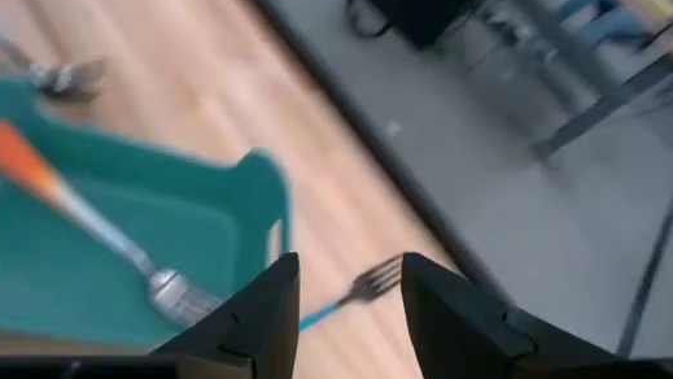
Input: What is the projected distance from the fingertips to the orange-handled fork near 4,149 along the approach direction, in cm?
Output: Approximately 15.4 centimetres
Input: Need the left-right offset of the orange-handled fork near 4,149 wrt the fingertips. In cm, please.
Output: Left: 20.4 centimetres
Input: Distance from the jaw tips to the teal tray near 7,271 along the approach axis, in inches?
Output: Approximately 5.2 inches
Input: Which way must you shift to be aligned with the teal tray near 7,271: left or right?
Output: Left
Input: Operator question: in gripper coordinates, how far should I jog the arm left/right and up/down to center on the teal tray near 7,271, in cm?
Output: Left: 20.6 centimetres and down: 8.0 centimetres
